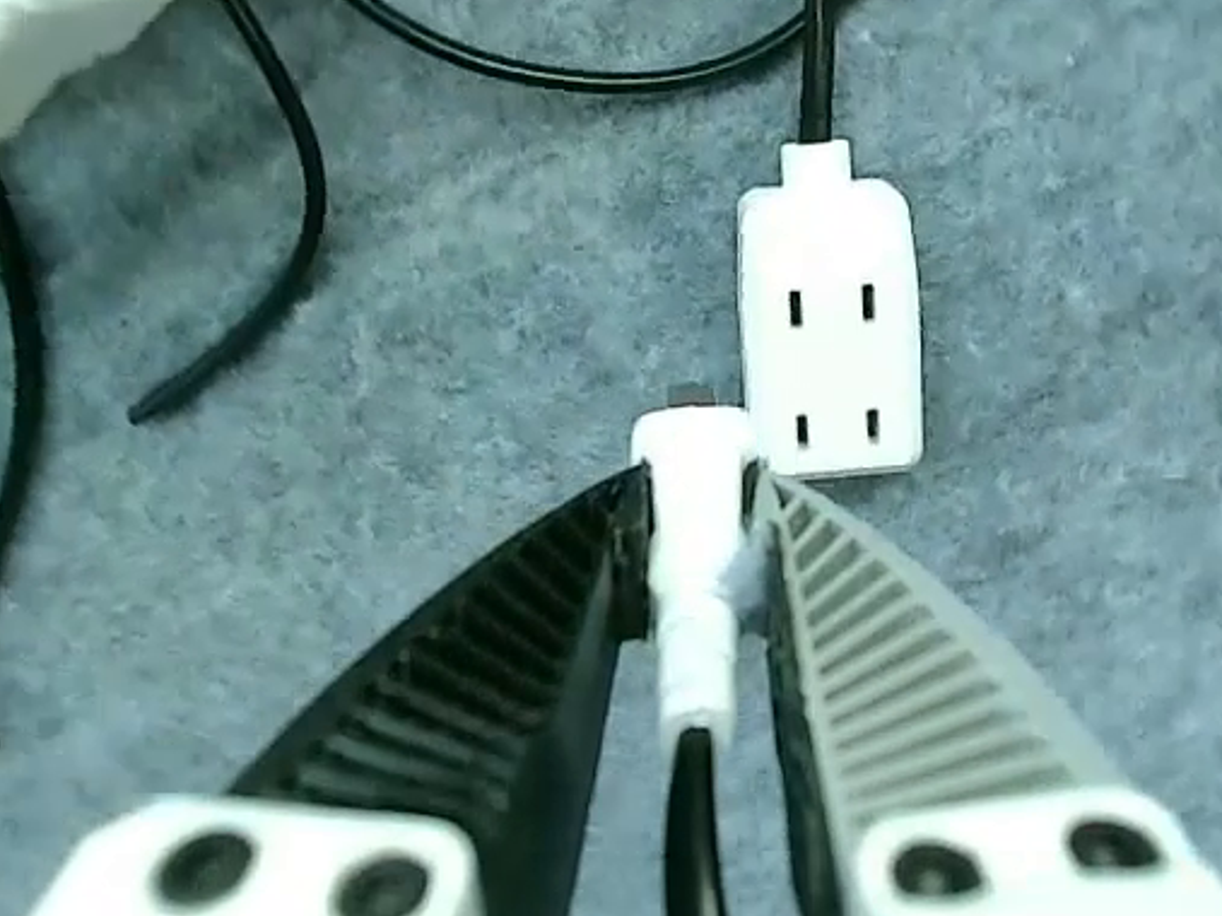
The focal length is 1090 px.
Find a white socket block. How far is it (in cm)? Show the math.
Pixel: (832, 336)
Opposite edges: (820, 143), (838, 476)
Apparent size = √((838 − 820)² + (476 − 143)²) = 333 px
Actual size ≈ 5.7 cm
Distance from the camera = focal length × actual size ÷ apparent size = 1090 × 5.7 ÷ 333 = 18.7 cm
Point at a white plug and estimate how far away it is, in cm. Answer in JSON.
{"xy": [692, 579], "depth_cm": 12.6}
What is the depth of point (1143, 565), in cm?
21.6
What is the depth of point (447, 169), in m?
0.193
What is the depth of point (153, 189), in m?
0.193
